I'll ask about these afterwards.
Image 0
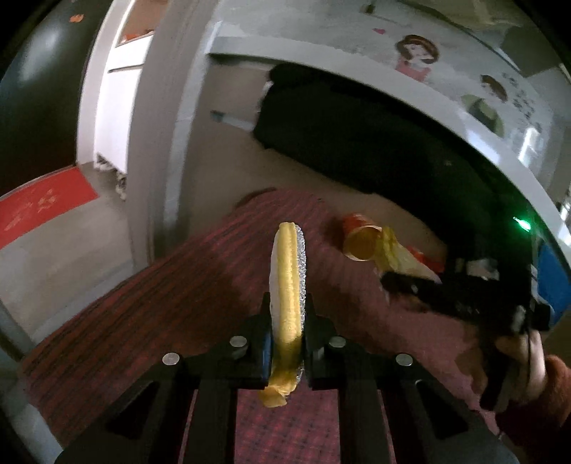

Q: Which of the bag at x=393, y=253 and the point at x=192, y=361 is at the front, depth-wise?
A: The point at x=192, y=361 is nearer.
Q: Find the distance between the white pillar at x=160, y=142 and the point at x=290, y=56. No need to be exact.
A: About 37 centimeters apart.
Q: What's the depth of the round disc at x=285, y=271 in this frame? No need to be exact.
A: Maybe 9 centimeters.
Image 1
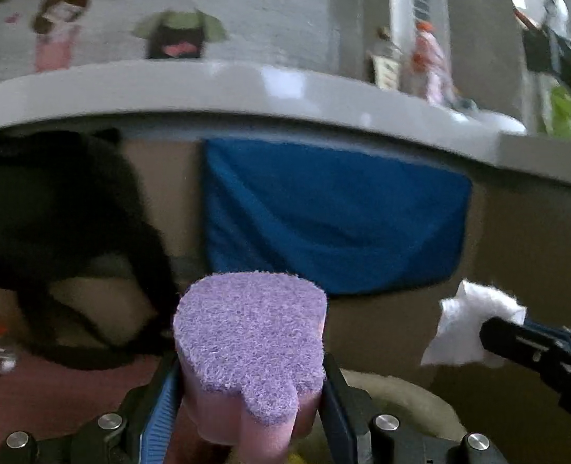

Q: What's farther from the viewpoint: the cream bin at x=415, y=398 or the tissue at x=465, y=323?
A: The cream bin is further.
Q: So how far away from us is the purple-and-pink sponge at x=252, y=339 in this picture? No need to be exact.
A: 11 centimeters.
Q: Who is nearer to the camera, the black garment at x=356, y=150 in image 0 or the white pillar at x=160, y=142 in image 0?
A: It looks like the black garment is nearer.
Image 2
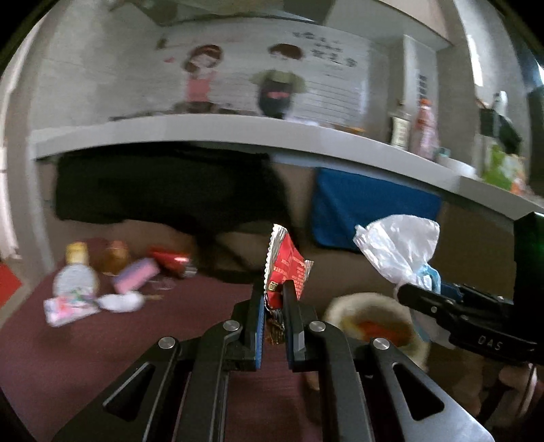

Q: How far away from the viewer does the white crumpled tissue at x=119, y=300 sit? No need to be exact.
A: Somewhere near 28 centimeters.
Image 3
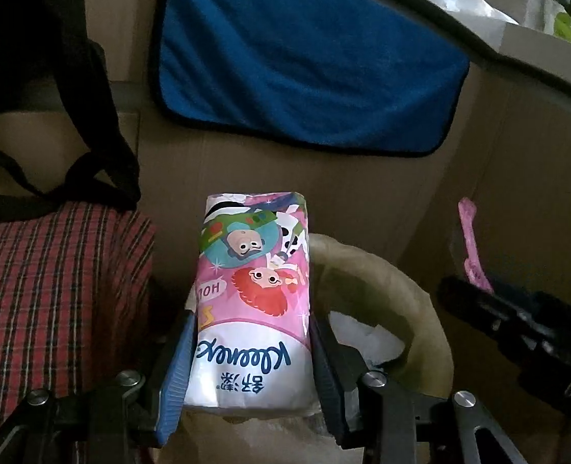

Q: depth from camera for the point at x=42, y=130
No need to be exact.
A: Estimated at 22 centimeters.
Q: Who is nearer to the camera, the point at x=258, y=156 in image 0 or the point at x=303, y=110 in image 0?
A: It looks like the point at x=303, y=110 in image 0 is nearer.
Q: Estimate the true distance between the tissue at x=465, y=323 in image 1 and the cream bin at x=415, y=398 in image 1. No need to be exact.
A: Straight line: 23 centimeters.
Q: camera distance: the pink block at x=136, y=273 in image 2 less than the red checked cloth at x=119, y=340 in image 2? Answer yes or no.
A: No.
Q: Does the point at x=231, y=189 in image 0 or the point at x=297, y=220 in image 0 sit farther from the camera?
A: The point at x=231, y=189 in image 0, I'd say.
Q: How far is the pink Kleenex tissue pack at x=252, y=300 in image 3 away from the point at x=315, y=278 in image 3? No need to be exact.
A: About 21 centimeters.
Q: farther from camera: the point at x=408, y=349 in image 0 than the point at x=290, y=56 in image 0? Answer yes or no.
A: No.
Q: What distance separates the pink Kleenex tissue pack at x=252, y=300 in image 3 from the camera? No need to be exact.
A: Estimated at 11 centimeters.
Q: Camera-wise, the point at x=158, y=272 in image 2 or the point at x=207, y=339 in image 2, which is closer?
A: The point at x=207, y=339 in image 2, it seems.
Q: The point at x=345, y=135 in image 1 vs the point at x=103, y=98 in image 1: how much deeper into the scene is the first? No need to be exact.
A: 9 centimeters, approximately.
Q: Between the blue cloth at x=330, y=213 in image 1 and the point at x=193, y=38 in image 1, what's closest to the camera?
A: Closer: the blue cloth at x=330, y=213 in image 1
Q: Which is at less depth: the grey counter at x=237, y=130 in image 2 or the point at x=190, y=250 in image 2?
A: Closer: the grey counter at x=237, y=130 in image 2
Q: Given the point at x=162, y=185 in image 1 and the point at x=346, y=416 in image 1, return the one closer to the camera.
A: Pretty sure it's the point at x=346, y=416 in image 1.
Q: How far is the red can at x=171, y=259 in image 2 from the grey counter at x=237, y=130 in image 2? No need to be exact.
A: About 28 centimeters apart.
